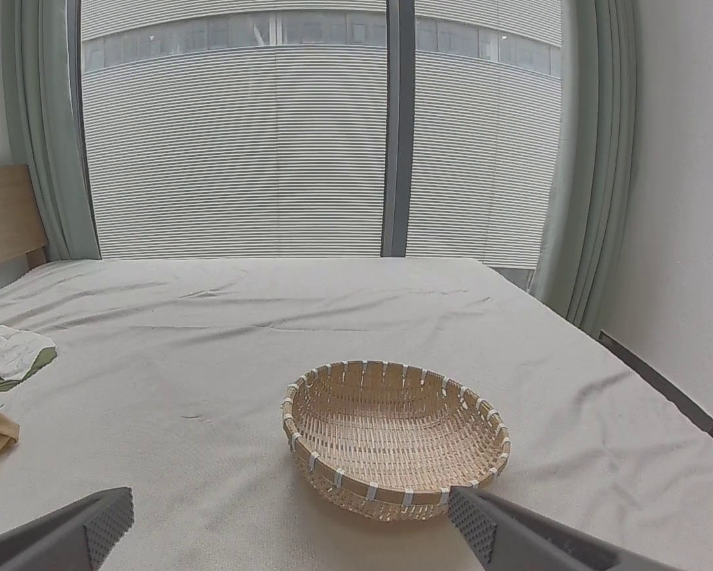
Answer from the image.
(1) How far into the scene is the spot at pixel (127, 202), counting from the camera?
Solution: 131.5 cm
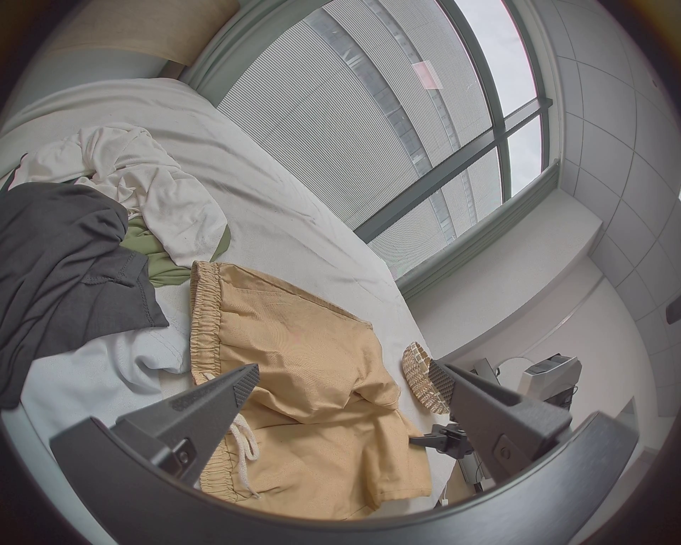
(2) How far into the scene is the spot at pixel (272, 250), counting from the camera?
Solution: 38.7 cm
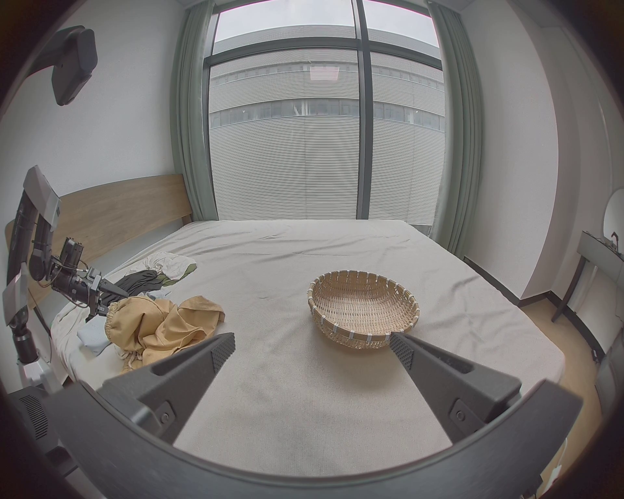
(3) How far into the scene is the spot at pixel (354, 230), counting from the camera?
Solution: 111.8 cm
